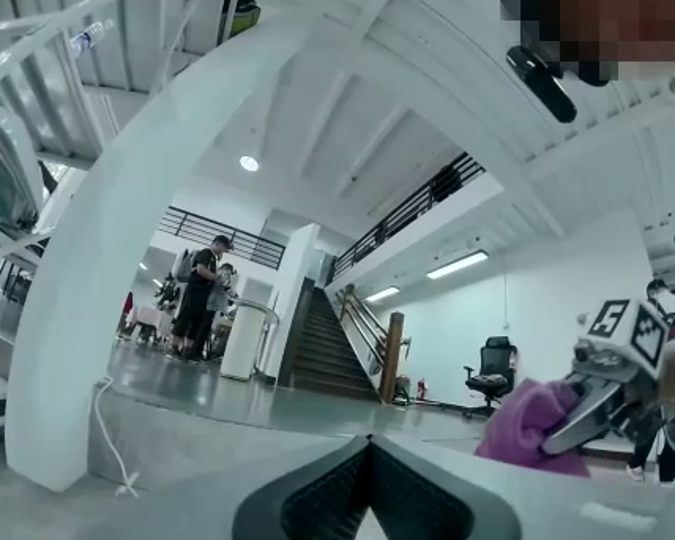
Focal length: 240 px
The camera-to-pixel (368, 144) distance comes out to 6.01 metres.
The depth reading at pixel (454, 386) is 3.25 metres.
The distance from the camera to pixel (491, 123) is 1.93 metres.
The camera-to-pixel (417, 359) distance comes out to 4.30 metres.
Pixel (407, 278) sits 5.17 metres from the camera.
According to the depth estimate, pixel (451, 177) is 3.62 metres from the camera.
